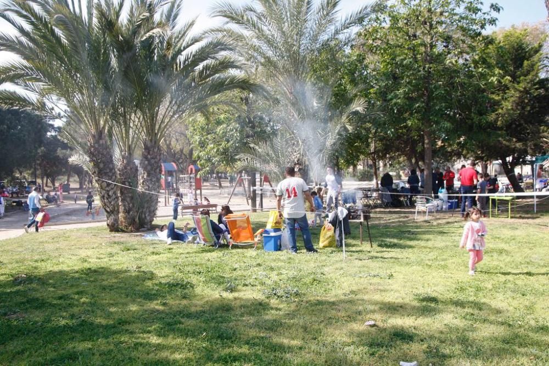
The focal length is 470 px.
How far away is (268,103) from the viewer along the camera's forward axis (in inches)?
608

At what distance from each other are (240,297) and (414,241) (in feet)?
17.9

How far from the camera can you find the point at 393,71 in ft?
56.5

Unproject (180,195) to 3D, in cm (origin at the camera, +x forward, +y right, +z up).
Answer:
(2184, -435, -58)

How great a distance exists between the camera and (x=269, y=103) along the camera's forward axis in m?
15.3

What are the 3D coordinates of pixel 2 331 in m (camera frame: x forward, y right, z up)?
(4.60, -2.65, -1.44)

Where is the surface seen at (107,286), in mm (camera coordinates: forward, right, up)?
(6344, -2245, -1393)

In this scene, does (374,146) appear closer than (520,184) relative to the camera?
Yes

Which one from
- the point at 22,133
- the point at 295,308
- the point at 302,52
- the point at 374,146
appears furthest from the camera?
the point at 22,133

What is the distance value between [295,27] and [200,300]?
1134 cm

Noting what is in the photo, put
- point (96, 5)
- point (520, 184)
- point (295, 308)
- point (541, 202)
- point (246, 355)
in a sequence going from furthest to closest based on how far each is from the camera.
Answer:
point (520, 184) > point (541, 202) > point (96, 5) > point (295, 308) > point (246, 355)

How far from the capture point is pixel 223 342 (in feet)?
13.8

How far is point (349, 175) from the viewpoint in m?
48.7

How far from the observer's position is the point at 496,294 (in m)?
5.67

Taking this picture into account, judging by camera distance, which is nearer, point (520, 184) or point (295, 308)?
point (295, 308)

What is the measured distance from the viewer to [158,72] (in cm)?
1262

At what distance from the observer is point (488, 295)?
565cm

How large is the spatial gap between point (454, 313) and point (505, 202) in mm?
17330

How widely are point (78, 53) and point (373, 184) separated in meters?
27.7

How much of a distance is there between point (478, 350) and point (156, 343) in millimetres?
2789

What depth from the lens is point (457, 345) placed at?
4.07m

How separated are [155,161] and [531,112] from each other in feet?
53.8
